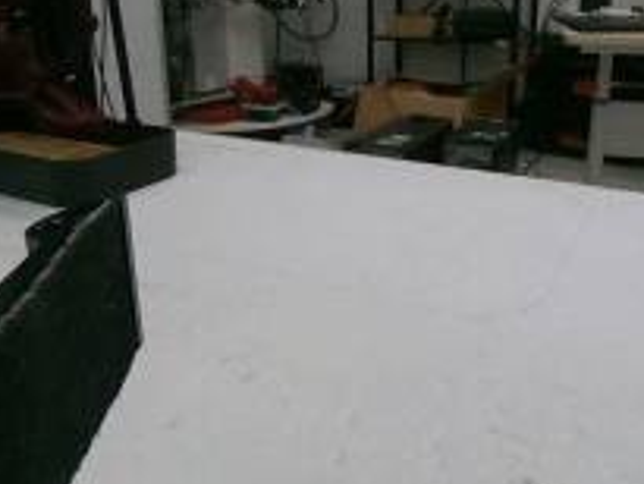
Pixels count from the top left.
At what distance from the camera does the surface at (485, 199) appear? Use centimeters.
Estimated at 41.2cm.
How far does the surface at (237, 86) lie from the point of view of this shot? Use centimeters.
306.8cm or so.
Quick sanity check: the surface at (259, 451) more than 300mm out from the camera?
no
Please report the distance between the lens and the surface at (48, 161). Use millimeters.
Depth: 404mm.
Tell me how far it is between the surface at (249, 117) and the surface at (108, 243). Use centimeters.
approx 299.2cm
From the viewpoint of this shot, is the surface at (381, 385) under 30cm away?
yes
